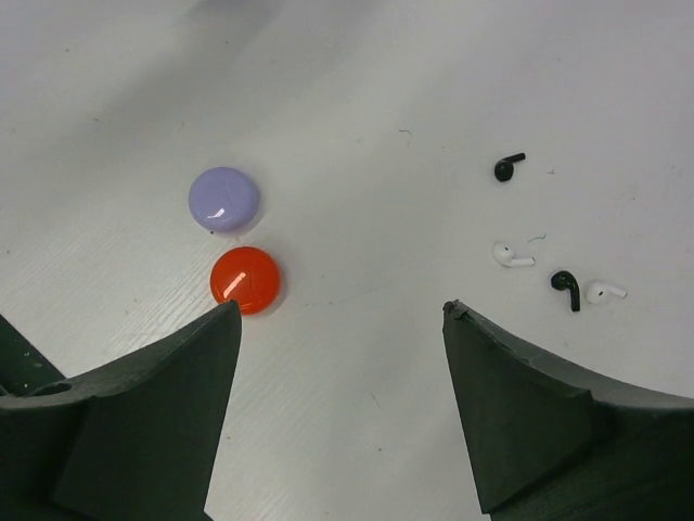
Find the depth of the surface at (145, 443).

78 millimeters.

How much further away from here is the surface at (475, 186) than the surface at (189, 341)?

235 millimeters.

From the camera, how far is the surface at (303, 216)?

324 millimeters.

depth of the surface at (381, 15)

365 millimeters.

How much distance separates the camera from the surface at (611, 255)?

333 millimeters.

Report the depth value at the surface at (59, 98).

332 millimeters.

